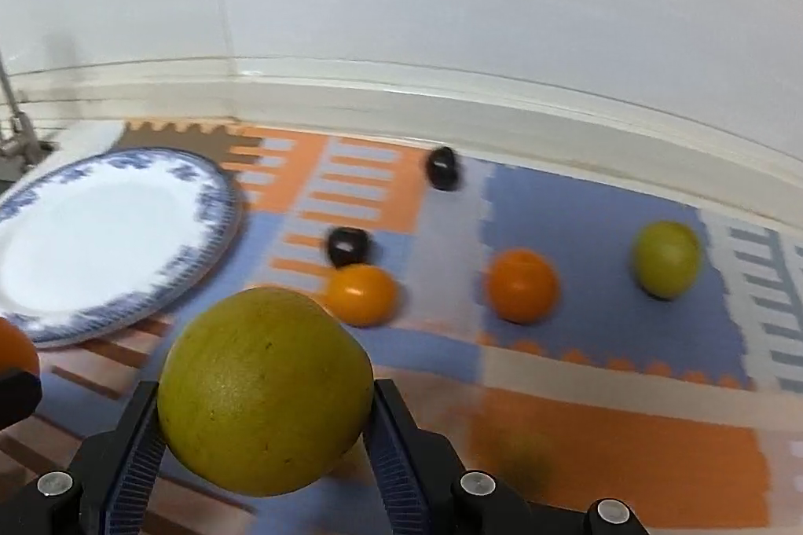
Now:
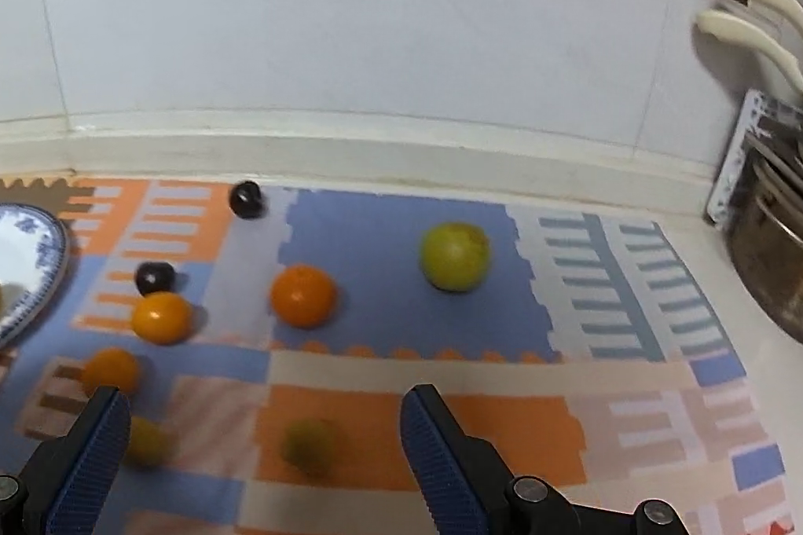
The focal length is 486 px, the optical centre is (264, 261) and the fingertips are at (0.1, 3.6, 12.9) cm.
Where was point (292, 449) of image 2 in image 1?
[509, 467]
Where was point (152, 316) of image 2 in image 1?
[351, 292]
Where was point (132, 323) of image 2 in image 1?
[324, 297]
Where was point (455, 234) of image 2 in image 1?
[673, 234]
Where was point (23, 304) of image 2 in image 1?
[182, 262]
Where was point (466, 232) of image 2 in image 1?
[683, 233]
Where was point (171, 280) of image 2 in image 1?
[366, 251]
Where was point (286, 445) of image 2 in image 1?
[502, 462]
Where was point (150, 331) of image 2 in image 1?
[347, 308]
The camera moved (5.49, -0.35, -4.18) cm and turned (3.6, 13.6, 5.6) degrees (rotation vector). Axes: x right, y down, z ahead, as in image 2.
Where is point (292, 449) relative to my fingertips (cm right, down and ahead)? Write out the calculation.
Same point in image 1: (509, 467)
Lens distortion: too large to triangulate
Depth ~ 22.4 cm
Right of the camera ~ 1.4 cm
Down from the camera ~ 9.2 cm
Offset = (right, down, depth) - fingertips = (1.4, 9.2, 22.4) - (0.1, 3.6, 12.9) = (1.3, 5.6, 9.5) cm
Is that point where the fingertips would close? no
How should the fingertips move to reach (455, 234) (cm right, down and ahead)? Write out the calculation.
Same point in image 1: (673, 234)
Lens distortion: too large to triangulate
Depth ~ 29.5 cm
Right of the camera ~ 12.2 cm
Down from the camera ~ -1.7 cm
Offset = (right, down, depth) - fingertips = (12.2, -1.7, 29.5) - (0.1, 3.6, 12.9) = (12.1, -5.3, 16.6) cm
Is that point where the fingertips would close? no
